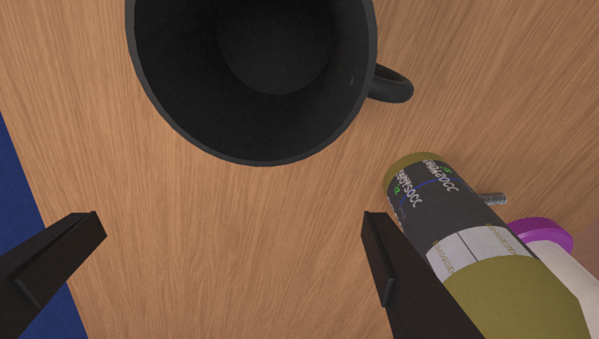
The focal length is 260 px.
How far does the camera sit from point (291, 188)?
261mm

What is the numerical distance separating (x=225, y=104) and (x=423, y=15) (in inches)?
5.95

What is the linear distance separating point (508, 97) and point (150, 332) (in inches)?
22.22

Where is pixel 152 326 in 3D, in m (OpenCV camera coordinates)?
(-0.232, 0.248, 0.404)

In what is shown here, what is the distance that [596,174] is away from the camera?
25.4 cm

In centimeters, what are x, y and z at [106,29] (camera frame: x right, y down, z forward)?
(-13.8, -10.0, 18.3)

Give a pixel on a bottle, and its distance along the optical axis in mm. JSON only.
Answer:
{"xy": [479, 255], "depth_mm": 144}

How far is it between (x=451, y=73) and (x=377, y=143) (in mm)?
78

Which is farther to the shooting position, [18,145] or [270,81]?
[18,145]

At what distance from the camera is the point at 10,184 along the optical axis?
21.80 inches

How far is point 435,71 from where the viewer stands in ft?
0.66

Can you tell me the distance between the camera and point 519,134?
23.0 centimetres

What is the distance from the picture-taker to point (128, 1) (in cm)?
8.3

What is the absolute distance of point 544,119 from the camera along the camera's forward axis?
0.729ft

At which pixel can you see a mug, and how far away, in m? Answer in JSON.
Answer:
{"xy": [259, 72], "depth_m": 0.196}

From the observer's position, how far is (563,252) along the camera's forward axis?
0.26 metres

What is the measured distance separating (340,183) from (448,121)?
0.11 m

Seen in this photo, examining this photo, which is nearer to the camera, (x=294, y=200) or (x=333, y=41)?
(x=333, y=41)

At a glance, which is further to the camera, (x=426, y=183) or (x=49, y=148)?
(x=49, y=148)
